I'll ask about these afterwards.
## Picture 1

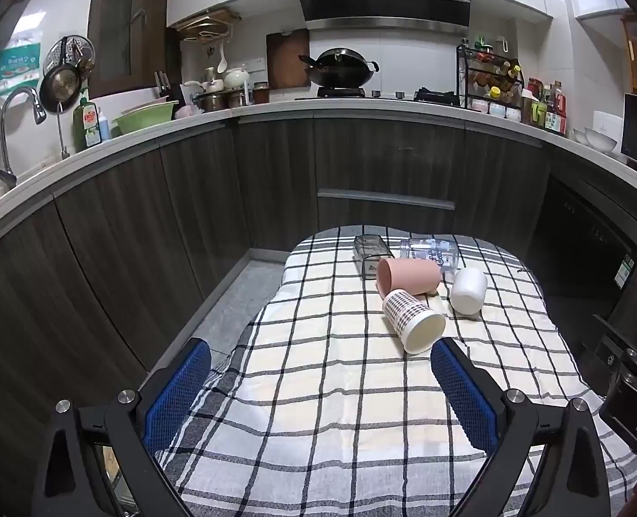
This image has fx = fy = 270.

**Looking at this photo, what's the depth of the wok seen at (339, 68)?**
~94.4 cm

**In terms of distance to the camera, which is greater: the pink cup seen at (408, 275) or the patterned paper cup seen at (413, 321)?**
The pink cup

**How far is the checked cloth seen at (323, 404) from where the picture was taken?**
~30.5 cm

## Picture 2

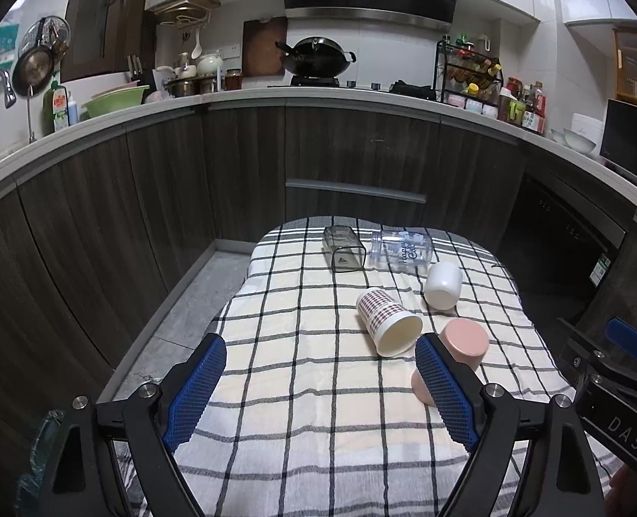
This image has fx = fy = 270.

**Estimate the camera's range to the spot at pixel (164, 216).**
~87.3 cm

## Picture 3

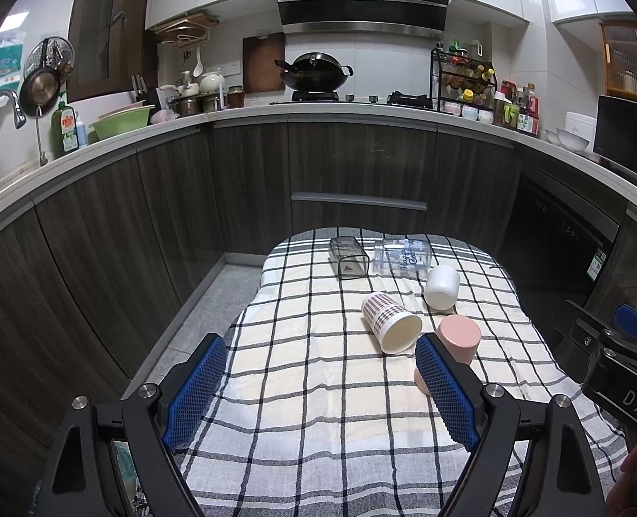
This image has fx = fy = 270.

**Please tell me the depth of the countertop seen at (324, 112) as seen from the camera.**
~92.1 cm

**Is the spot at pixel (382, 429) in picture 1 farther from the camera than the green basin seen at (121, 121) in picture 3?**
No

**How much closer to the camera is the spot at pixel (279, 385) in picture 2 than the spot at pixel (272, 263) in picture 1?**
113.1 cm

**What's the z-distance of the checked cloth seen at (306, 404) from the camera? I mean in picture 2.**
~28.8 cm

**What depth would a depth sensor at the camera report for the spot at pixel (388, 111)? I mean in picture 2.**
~85.0 cm

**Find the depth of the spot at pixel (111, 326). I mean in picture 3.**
~61.3 cm

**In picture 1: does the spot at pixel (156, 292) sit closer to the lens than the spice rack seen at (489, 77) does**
Yes

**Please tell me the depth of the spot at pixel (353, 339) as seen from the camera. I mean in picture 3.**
~41.2 cm

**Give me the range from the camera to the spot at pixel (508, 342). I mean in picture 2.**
~35.9 cm

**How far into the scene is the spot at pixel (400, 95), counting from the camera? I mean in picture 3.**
~102.4 cm

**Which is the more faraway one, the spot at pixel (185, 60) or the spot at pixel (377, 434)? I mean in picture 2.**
The spot at pixel (185, 60)

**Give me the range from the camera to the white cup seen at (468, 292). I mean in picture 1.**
~39.4 cm

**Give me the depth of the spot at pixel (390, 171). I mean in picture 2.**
~98.5 cm

